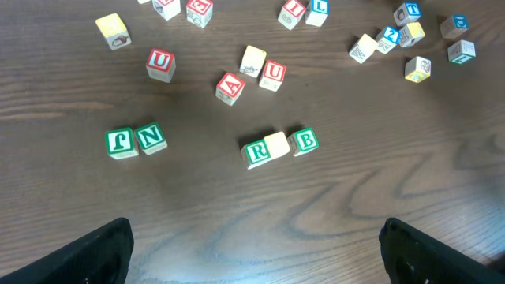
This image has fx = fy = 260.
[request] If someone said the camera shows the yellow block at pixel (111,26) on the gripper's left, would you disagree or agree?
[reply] Agree
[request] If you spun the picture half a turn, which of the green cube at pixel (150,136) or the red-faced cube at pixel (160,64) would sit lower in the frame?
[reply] The red-faced cube
